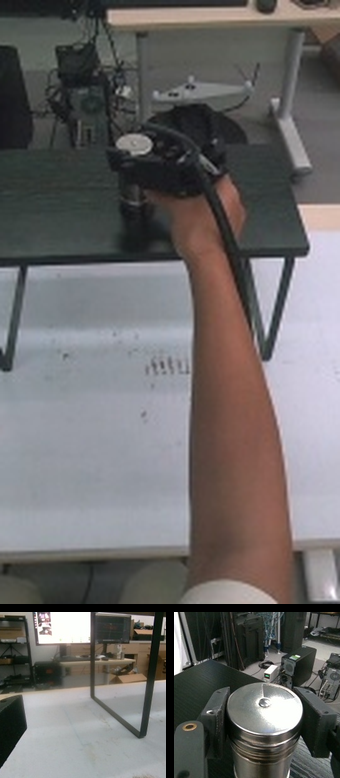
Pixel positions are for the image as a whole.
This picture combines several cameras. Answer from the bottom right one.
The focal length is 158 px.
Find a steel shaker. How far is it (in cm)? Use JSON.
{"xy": [264, 724], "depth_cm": 7.1}
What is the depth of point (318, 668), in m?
2.03
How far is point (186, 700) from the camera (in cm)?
21.3
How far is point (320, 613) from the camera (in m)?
2.55
